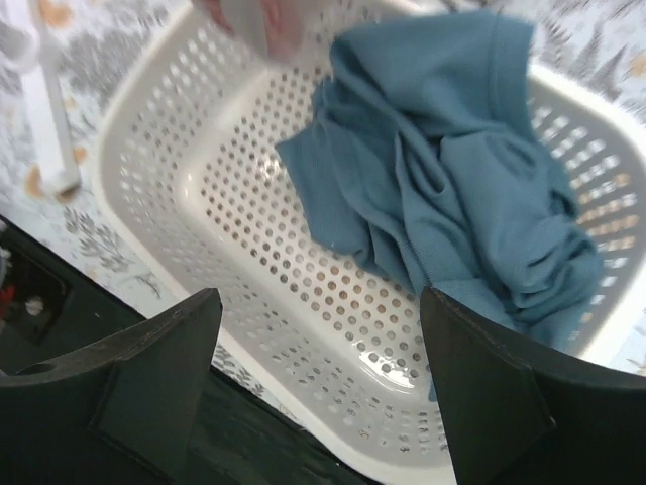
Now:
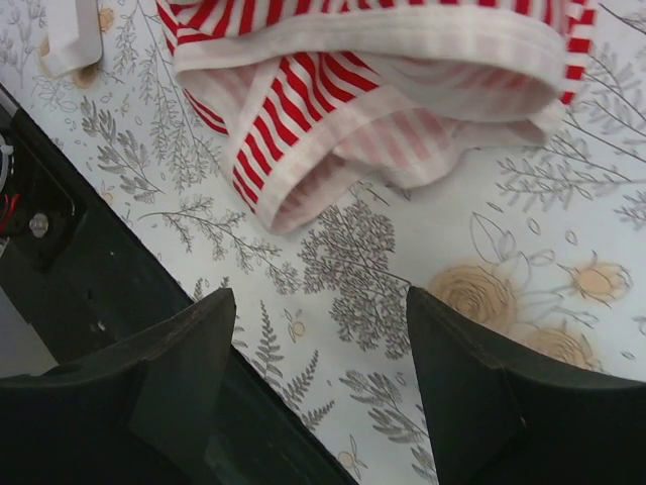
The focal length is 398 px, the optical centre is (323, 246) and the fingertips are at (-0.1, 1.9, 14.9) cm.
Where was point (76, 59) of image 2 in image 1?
[61, 180]
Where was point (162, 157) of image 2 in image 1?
[131, 239]
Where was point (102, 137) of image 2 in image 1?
[83, 233]
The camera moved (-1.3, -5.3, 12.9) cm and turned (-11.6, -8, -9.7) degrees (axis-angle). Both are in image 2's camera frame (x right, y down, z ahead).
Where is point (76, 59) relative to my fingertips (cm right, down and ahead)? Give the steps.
In image 1: (61, 180)
Lens distortion: small
Corrected for the turn = (61, 180) rotated by (11.6, 8, 9.7) degrees = (141, 63)
Parallax in x = 141 - 76 = 65 px
Pixels from centre = 141 - 323 = -182 px
Depth = (focal length * move right - pixels from centre * move ahead) / parallax = (398 * (-1.3) - (-182) * 12.9) / 65 = (-517.4 - (-2347.8)) / 65 = 1830.4 / 65 = 28.2 cm
Right of the camera ≈ -17.8 cm
Down from the camera ≈ -13.5 cm
Offset = (right, down, depth) - fingertips = (-17.8, -13.5, 28.2) - (-0.1, 1.9, 14.9) = (-17.7, -15.4, 13.3) cm
Between the fingers? no
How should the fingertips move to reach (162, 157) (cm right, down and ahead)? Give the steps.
In image 1: (131, 239)
Lens distortion: small
Corrected for the turn = (131, 239) rotated by (11.6, 8, 9.7) degrees = (201, 133)
Parallax in x = 201 - 162 = 39 px
Pixels from centre = 201 - 323 = -122 px
Depth = (focal length * move right - pixels from centre * move ahead) / parallax = (398 * (-1.3) - (-122) * 12.9) / 39 = (-517.4 - (-1573.8)) / 39 = 1056.4 / 39 = 27.1 cm
Right of the camera = (x - centre x) * depth / focal length = (162 - 323) * 27.1 / 398 = -11.0 cm
Down from the camera = (y - centre y) * depth / focal length = (157 - 246) * 27.1 / 398 = -6.1 cm
Offset = (right, down, depth) - fingertips = (-11.0, -6.1, 27.1) - (-0.1, 1.9, 14.9) = (-10.9, -8.0, 12.2) cm
Between the fingers? no
